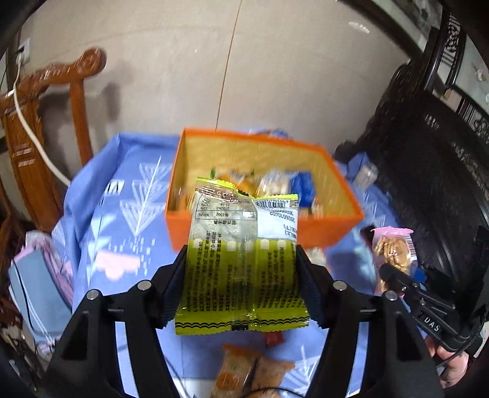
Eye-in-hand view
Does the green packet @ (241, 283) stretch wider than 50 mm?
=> Yes.
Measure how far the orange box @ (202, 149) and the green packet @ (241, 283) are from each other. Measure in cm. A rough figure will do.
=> 35 cm.
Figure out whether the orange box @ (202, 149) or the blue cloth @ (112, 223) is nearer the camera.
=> The blue cloth.
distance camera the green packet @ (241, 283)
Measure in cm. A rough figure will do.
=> 10 cm.
